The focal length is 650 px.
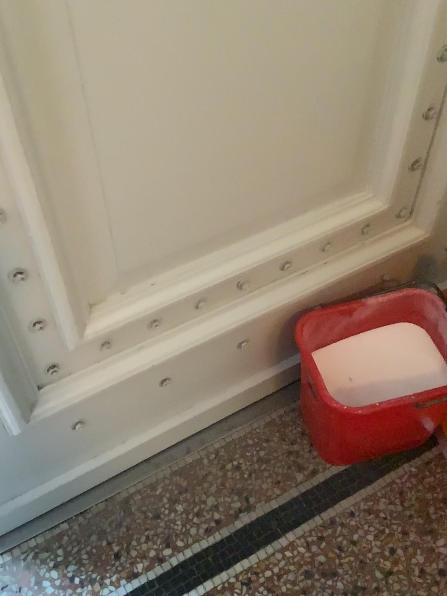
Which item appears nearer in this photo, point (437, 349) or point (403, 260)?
point (437, 349)

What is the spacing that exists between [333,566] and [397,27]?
36.0 inches

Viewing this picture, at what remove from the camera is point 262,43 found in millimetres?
828

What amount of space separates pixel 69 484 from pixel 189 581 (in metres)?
0.29

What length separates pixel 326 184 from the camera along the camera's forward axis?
1095 mm

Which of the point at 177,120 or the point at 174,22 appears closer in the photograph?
the point at 174,22

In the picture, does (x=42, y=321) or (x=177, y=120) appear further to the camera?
(x=42, y=321)

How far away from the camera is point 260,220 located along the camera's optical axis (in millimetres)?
1067

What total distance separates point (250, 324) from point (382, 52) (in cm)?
52

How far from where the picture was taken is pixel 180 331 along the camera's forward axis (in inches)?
44.3

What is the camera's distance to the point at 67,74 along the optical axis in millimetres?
723

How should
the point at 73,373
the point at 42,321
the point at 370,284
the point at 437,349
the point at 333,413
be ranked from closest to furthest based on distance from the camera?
the point at 42,321 → the point at 73,373 → the point at 333,413 → the point at 437,349 → the point at 370,284

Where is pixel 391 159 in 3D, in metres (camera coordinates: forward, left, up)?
(1.11, -0.28, 0.23)

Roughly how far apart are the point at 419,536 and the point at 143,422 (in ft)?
1.85

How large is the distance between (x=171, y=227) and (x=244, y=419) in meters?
0.57

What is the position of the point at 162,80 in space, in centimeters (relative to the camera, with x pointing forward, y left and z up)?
(79, 7, 26)

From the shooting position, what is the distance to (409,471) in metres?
1.31

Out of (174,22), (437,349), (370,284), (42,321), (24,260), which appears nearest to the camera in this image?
(174,22)

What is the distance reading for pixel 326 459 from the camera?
129cm

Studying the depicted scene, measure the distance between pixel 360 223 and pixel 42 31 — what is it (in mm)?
712

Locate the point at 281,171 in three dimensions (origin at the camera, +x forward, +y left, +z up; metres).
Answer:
(1.01, -0.09, 0.20)

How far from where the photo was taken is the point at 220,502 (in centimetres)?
128

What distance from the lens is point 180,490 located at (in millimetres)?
1297
